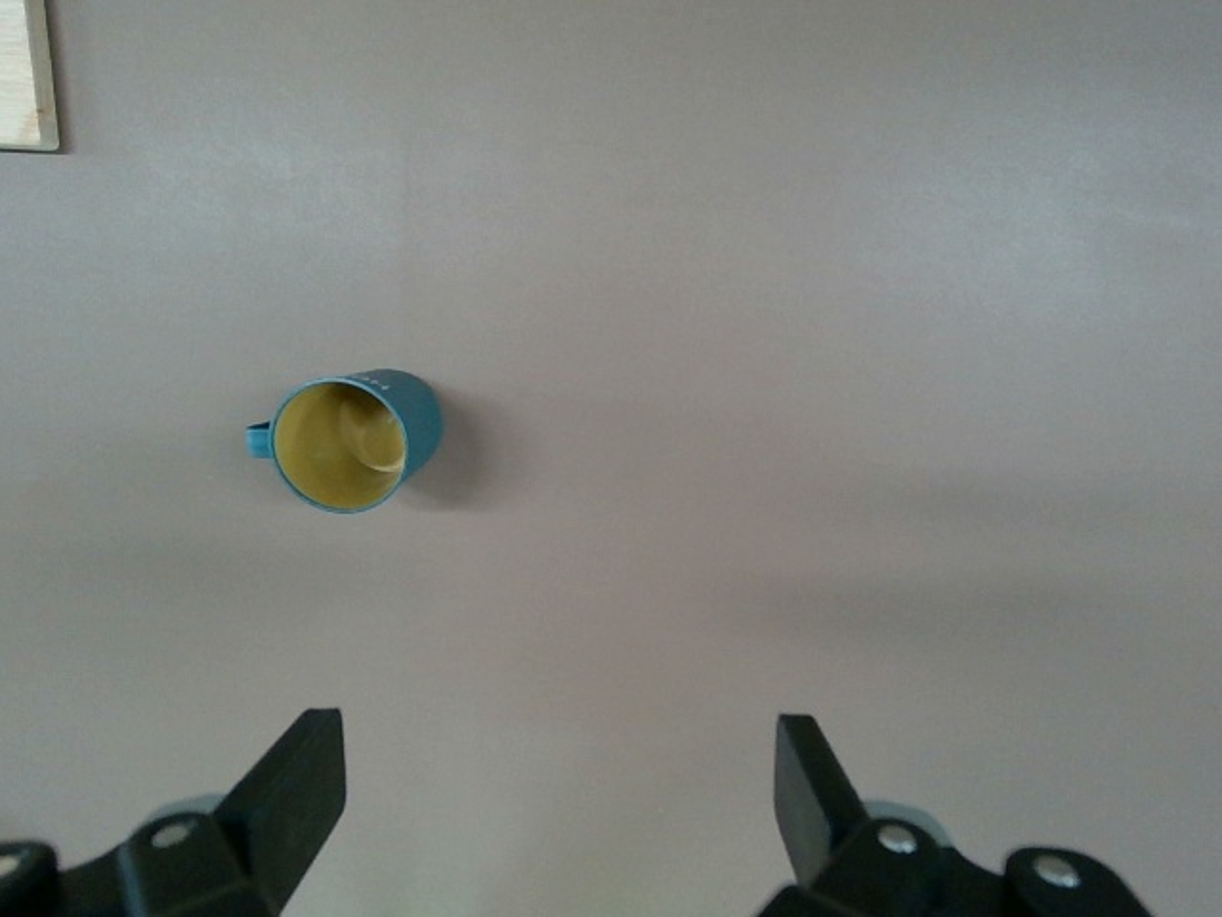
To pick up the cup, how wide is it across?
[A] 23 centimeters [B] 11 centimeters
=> [B]
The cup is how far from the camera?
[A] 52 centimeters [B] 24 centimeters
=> [A]
